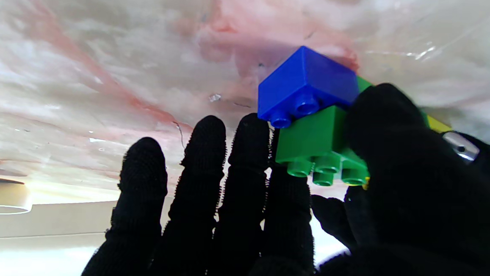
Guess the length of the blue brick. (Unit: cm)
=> About 4 centimeters
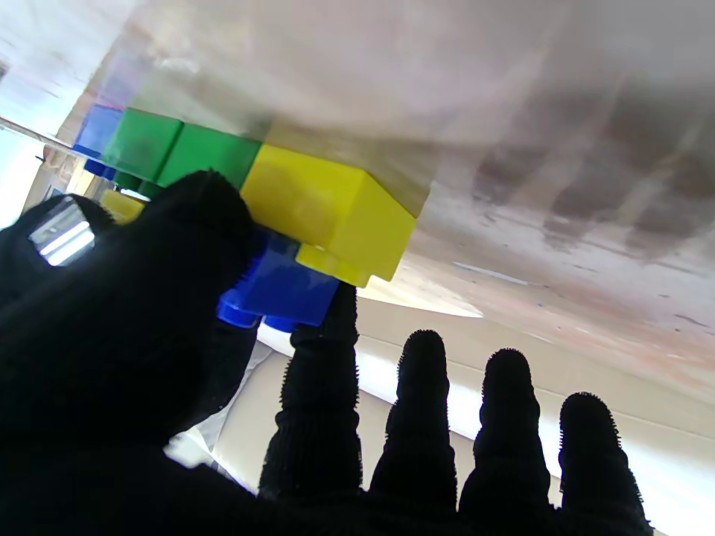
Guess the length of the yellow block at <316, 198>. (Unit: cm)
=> About 4 centimeters
